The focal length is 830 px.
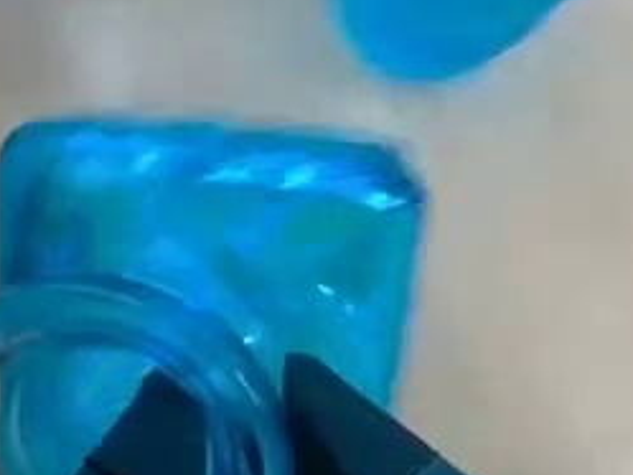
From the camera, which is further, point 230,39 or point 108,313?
point 230,39

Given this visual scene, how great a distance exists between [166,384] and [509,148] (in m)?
0.21

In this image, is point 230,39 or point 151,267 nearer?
point 151,267

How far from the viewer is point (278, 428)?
0.10m

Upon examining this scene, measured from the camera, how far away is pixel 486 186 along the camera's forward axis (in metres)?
0.28

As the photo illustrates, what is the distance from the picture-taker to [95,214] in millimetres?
116

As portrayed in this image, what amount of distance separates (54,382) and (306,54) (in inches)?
8.50

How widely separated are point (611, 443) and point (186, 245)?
0.626ft

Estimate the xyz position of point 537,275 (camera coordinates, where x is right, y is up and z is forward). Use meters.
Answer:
(0.067, -0.012, 0.274)

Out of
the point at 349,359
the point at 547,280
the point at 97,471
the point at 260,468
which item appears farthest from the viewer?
the point at 547,280

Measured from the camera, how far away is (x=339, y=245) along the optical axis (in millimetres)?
119

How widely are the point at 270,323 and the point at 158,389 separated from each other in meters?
0.03

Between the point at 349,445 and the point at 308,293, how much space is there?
40 millimetres

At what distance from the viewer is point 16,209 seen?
0.12 meters

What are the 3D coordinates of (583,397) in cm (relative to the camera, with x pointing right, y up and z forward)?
(7.8, -4.9, 26.7)

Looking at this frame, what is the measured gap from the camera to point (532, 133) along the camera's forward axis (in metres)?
0.28

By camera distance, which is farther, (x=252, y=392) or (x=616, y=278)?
(x=616, y=278)

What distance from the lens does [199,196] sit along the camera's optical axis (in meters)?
0.12

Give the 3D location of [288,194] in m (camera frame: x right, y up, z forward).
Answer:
(-0.004, 0.006, 0.118)

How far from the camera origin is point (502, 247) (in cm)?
27.6

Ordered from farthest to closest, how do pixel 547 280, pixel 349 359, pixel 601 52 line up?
1. pixel 601 52
2. pixel 547 280
3. pixel 349 359

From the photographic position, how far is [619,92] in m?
0.29
